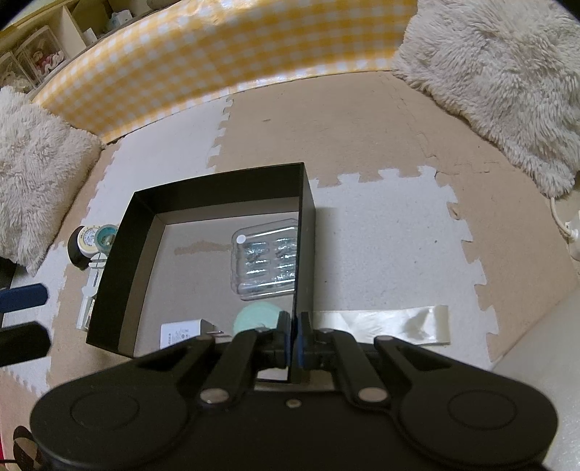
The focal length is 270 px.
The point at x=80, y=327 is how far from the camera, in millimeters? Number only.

253

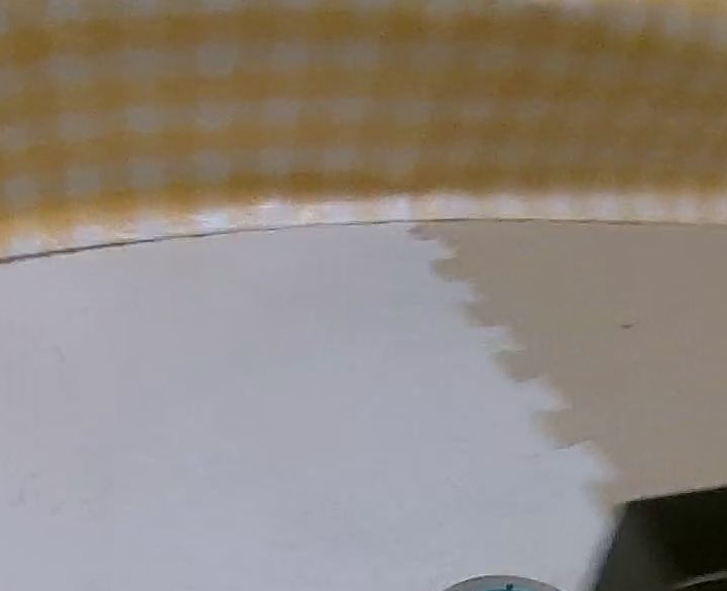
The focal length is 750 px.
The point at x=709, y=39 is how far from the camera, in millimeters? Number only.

450

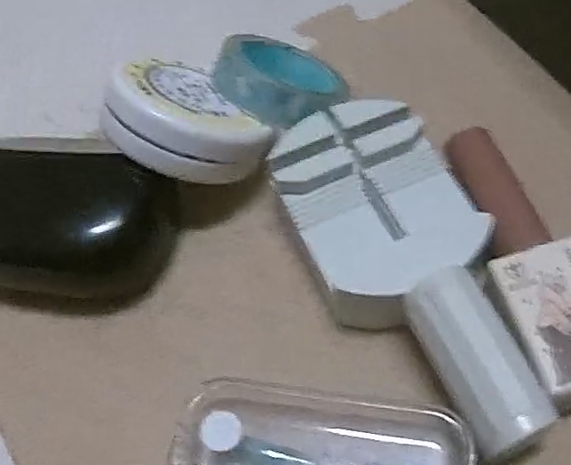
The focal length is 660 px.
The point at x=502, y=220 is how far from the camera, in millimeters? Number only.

177

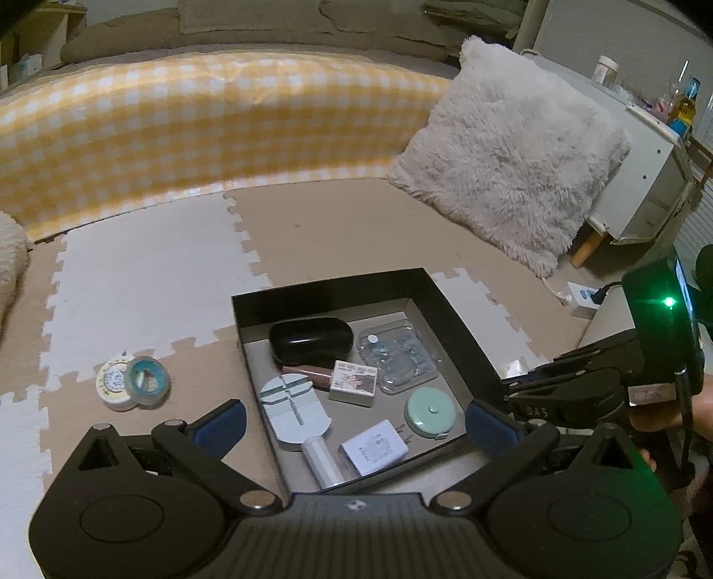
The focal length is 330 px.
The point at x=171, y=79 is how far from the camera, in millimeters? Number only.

298

